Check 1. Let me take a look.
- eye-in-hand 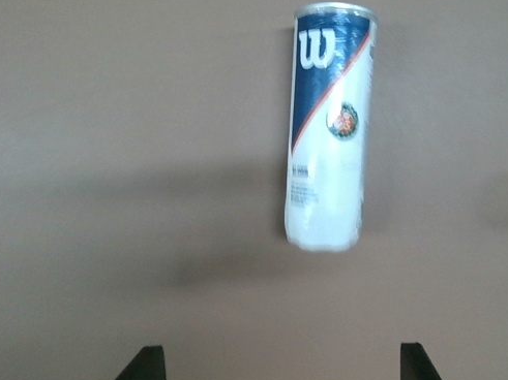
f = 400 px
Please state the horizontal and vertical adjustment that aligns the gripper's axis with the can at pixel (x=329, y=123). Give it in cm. Jog 3.0 cm right and 10.8 cm up.
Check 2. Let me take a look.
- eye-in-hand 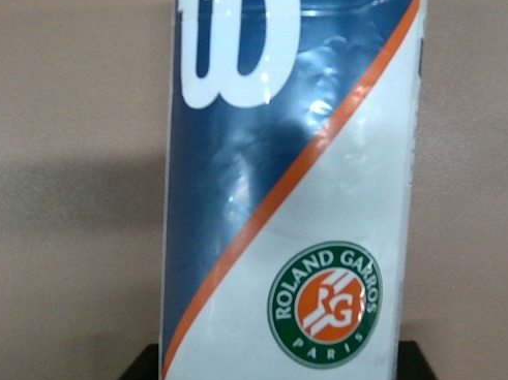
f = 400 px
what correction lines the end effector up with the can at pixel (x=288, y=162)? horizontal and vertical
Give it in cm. 0.5 cm right and 7.7 cm up should do it.
